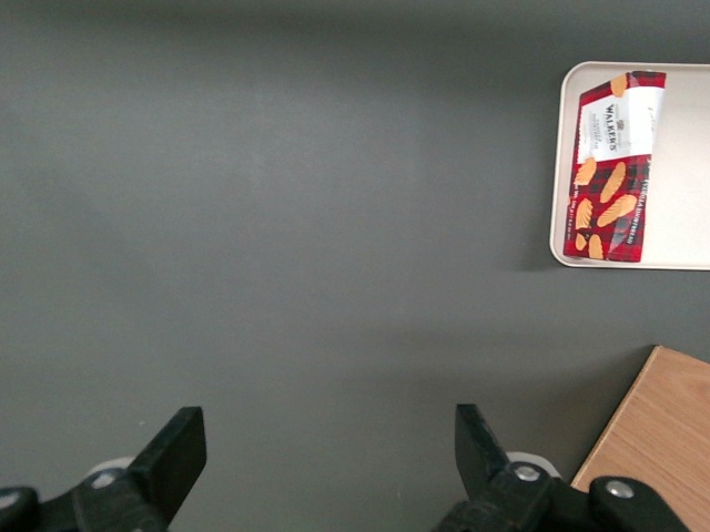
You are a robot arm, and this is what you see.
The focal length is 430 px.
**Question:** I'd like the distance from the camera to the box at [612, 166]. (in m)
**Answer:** approximately 0.509 meters

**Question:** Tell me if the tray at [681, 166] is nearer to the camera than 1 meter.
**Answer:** yes

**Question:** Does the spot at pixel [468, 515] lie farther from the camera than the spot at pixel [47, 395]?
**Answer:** no

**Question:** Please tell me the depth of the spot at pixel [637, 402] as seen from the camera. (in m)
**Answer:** approximately 0.584 meters

